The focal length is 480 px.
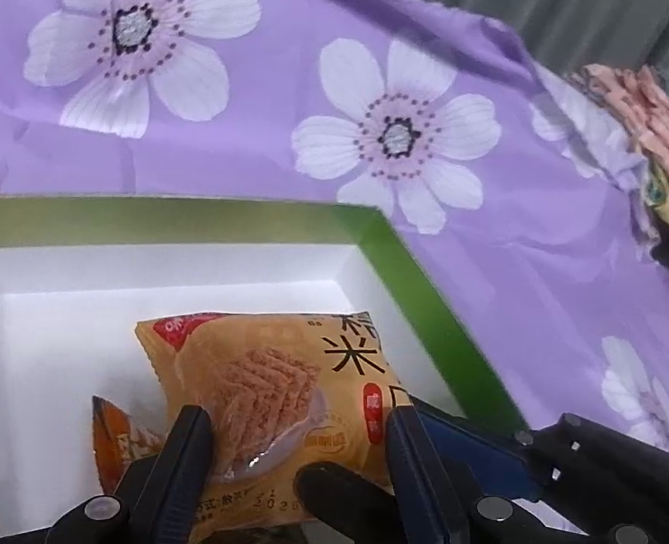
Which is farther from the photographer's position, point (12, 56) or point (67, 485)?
point (12, 56)

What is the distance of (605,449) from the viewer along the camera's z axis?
13.3 cm

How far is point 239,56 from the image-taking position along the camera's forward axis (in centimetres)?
41.8

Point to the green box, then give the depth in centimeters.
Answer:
[166,210], 23.7 centimeters

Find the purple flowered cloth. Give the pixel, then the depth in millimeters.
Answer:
[73,136], 347 millimeters

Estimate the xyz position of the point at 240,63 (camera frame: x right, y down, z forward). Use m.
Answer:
(-0.087, -0.201, 0.422)

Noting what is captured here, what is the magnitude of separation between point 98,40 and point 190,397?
374 millimetres

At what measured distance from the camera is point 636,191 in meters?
0.626

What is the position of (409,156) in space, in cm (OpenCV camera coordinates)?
(8.3, -12.8, 51.4)

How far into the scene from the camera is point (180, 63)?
40.1 centimetres

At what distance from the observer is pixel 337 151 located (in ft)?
1.586

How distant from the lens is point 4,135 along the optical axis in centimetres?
30.5

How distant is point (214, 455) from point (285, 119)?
1.336 feet

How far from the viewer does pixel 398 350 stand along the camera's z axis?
0.995 feet

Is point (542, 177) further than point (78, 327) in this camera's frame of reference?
Yes

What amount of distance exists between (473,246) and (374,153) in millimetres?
143

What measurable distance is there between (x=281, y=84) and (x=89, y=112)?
0.619ft

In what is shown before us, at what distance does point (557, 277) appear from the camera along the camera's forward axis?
52.2 centimetres

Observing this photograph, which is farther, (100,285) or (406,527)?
(100,285)
